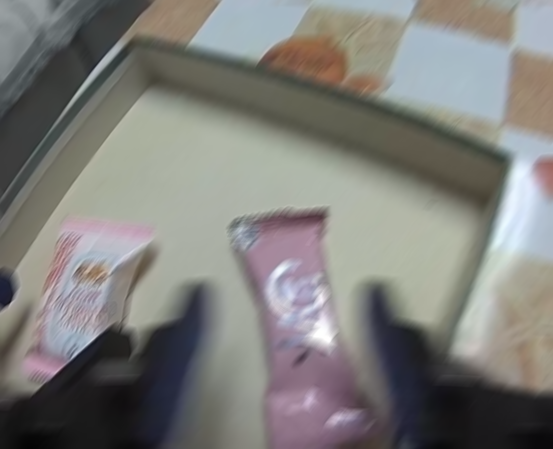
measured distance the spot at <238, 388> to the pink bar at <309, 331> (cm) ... 4
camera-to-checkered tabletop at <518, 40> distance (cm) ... 20
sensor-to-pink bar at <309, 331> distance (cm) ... 15
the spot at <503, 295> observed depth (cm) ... 15
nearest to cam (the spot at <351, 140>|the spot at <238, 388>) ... spot at <238, 388>
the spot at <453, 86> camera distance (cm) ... 19
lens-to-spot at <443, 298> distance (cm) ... 16
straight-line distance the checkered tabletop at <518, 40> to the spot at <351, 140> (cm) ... 13
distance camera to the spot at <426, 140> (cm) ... 16
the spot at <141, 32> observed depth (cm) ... 27
